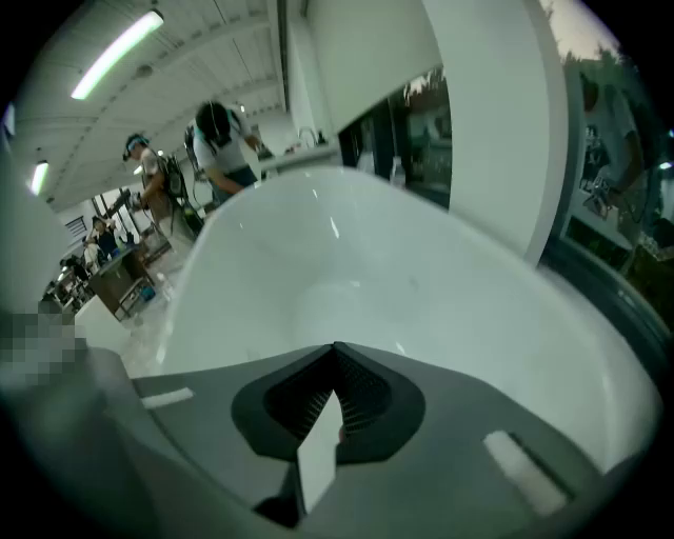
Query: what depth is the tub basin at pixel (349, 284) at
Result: ~76.3 centimetres
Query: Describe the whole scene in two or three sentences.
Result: A fisheye view from a gripper looks into a large, glossy white tub that appears empty. People, some wearing backpacks, stand at the left in a bright room with work tables, and dark windows line the right side. The gripper's grey body and dark, ribbed opening fill the bottom of the view.
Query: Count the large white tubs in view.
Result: One tub
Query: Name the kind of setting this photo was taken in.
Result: It is an indoor room with strip lights on the ceiling and large windows.
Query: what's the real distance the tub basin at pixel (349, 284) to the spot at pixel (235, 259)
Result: ~52.1 centimetres
